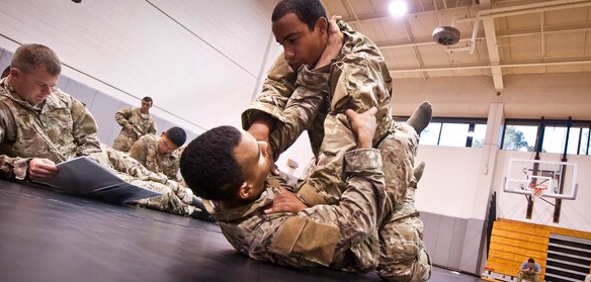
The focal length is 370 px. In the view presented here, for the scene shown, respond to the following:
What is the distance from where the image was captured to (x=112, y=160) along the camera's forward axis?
2840mm

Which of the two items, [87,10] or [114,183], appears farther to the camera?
[87,10]

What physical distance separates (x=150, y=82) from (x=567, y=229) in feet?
30.7

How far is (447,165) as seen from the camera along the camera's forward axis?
398 inches

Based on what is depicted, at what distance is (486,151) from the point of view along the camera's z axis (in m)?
9.60

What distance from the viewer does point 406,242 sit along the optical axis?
5.15ft

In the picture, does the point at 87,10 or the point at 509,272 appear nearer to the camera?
the point at 87,10

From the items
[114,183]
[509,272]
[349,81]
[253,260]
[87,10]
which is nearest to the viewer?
[253,260]

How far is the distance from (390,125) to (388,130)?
0.10 feet

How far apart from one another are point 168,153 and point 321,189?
3.13 m

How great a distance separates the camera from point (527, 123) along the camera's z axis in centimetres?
973

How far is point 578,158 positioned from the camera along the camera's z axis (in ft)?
29.1

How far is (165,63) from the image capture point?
5.88 metres

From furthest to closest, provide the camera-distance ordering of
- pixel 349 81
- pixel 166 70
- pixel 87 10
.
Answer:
pixel 166 70 → pixel 87 10 → pixel 349 81

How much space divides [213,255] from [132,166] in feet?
7.23

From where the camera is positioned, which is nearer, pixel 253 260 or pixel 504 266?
pixel 253 260

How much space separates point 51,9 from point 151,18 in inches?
55.2

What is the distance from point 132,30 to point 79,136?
11.6 ft

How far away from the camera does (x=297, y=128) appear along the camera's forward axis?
163 cm

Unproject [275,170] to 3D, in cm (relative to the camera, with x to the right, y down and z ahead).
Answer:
(-8, 11, 143)

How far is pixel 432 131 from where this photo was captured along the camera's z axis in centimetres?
1081

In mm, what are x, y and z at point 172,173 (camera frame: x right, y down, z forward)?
(-1436, 379, 4264)

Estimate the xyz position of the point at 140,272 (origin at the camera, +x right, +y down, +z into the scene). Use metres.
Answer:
(-0.24, 0.20, 0.56)
